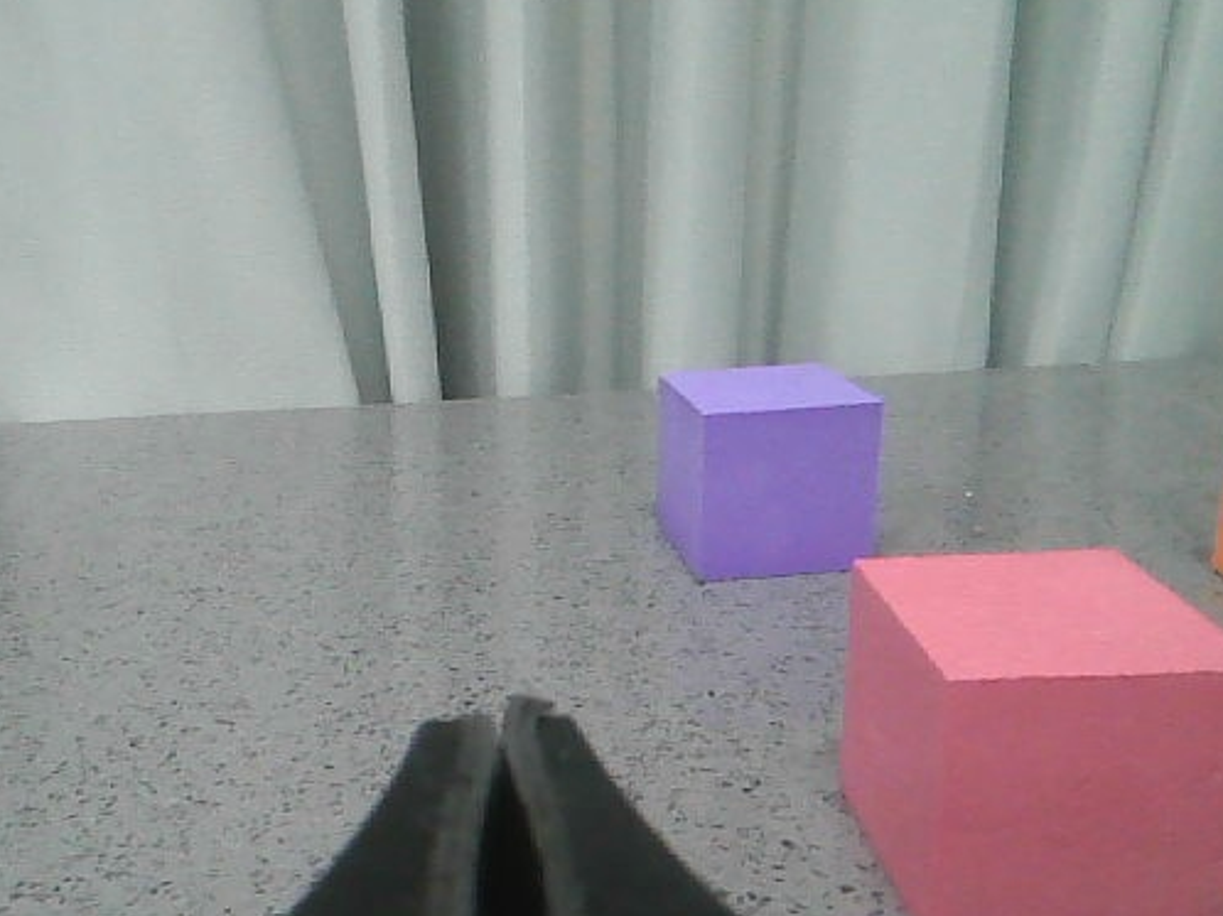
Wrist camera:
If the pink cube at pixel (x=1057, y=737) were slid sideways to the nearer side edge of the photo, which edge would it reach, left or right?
Right.

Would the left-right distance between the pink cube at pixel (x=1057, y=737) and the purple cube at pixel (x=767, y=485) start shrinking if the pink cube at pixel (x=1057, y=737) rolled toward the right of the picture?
No.

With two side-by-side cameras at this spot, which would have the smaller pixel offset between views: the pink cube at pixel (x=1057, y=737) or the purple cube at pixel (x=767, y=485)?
The purple cube.

